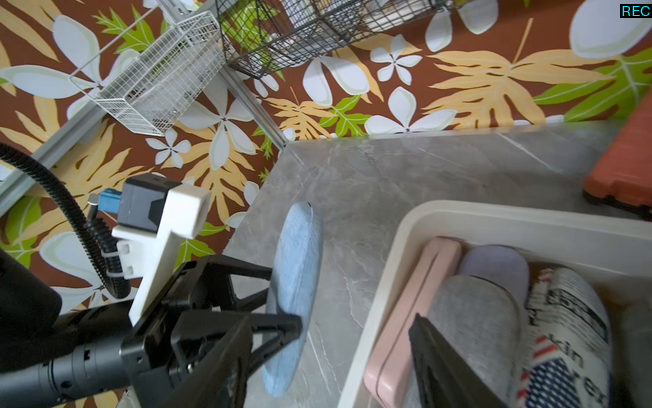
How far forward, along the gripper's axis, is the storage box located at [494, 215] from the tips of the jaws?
4.8 inches
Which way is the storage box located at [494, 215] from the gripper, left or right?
right
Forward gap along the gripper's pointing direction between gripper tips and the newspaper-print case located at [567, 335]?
1.9 inches
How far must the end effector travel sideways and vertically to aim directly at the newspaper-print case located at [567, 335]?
right: 7.0 inches; down: 2.7 inches
